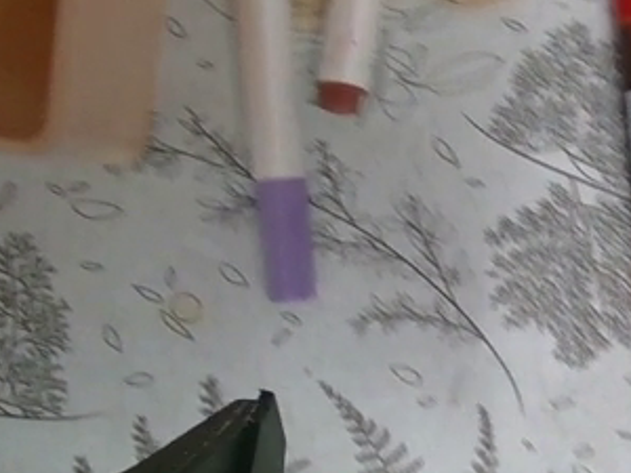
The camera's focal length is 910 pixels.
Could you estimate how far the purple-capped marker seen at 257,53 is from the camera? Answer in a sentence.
The camera is separated from the purple-capped marker seen at 257,53 by 22.4 centimetres.

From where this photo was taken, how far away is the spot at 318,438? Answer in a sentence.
The spot at 318,438 is at a depth of 23.8 centimetres.

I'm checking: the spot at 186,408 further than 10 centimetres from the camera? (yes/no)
yes

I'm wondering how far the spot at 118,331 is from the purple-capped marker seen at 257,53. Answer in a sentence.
The purple-capped marker seen at 257,53 and the spot at 118,331 are 7.6 centimetres apart.

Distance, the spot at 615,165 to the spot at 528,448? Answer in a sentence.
The actual distance between the spot at 615,165 and the spot at 528,448 is close to 8.1 centimetres.

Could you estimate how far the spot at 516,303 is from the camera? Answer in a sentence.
The estimated depth of the spot at 516,303 from the camera is 23.7 centimetres.

